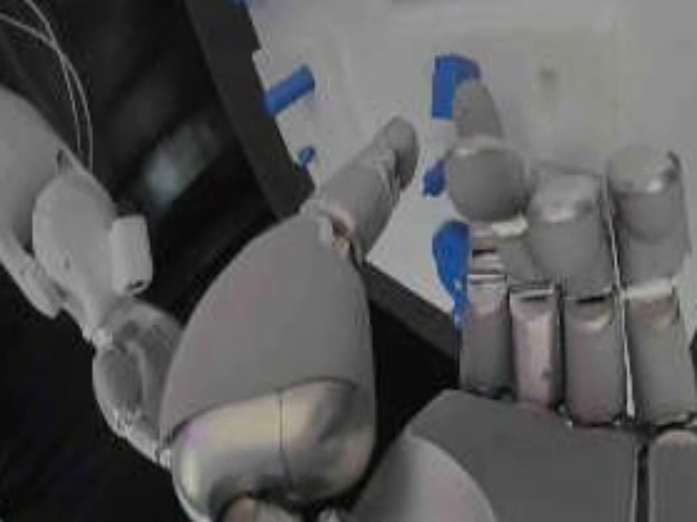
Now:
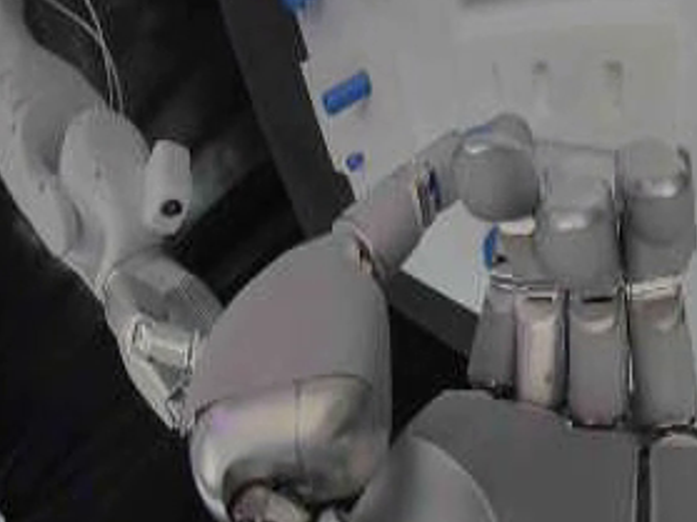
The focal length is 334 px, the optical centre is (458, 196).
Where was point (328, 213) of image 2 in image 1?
[291, 200]
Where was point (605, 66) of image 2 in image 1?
[540, 71]
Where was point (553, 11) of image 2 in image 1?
[484, 8]
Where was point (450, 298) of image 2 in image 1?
[409, 286]
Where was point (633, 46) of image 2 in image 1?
[569, 51]
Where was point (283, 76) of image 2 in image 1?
[239, 63]
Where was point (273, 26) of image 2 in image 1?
[226, 13]
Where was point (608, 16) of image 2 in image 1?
[543, 15]
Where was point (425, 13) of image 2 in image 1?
[360, 7]
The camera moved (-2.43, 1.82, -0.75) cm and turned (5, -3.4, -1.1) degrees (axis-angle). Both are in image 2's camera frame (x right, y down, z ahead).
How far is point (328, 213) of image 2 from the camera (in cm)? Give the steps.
Match in image 1: (291, 200)
Lens distortion: too large to triangulate
Depth by eye ≈ 49.8 cm
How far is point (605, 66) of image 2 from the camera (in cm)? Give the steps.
Match in image 1: (540, 71)
Lens distortion: too large to triangulate
Depth by eye ≈ 13.3 cm
